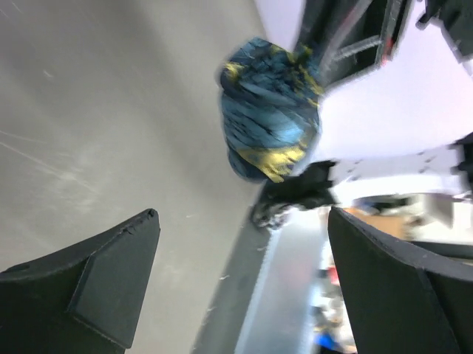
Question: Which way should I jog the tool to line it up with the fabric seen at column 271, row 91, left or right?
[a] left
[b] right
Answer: [b]

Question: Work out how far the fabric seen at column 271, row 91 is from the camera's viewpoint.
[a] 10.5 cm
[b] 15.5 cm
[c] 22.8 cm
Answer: [b]

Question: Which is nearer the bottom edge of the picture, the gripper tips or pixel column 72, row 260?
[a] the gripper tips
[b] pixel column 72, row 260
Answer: [b]

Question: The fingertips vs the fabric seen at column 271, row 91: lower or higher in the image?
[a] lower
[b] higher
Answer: [a]

